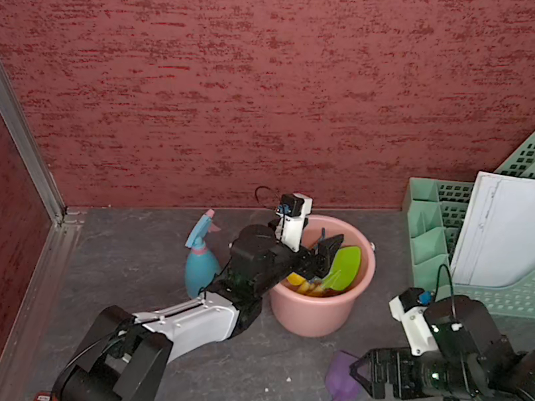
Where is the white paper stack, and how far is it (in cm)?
(505, 227), 92.5 cm
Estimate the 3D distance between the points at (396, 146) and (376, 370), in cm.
65.8
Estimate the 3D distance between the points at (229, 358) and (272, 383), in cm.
10.1
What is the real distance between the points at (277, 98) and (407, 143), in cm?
32.7
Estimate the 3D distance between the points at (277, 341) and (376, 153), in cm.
50.0
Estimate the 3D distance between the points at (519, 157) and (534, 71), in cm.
19.8
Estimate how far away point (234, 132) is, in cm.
108.4
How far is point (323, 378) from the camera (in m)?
0.94
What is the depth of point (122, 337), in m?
0.57
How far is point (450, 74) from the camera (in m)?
0.97
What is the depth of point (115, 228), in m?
1.20
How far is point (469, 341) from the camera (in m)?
0.53
